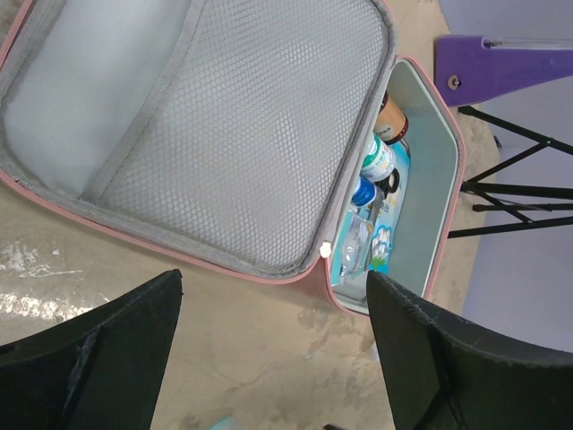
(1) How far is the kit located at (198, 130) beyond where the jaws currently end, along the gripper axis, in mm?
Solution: 109
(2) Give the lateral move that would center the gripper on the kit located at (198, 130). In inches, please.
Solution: 2.0 to the left
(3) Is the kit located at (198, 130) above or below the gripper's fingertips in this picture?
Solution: above
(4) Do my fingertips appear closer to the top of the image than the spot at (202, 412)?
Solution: yes
